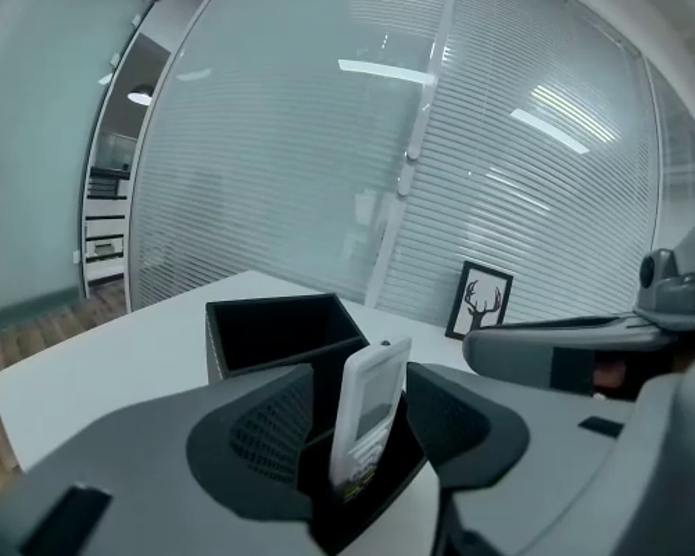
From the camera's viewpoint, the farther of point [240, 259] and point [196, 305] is point [240, 259].
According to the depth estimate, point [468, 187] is 19 inches from the camera.
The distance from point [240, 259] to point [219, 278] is 5 inches.
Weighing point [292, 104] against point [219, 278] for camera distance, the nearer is point [292, 104].
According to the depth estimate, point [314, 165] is 21 inches from the camera.
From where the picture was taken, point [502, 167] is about 18 inches away.
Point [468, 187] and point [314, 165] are 17 inches apart.
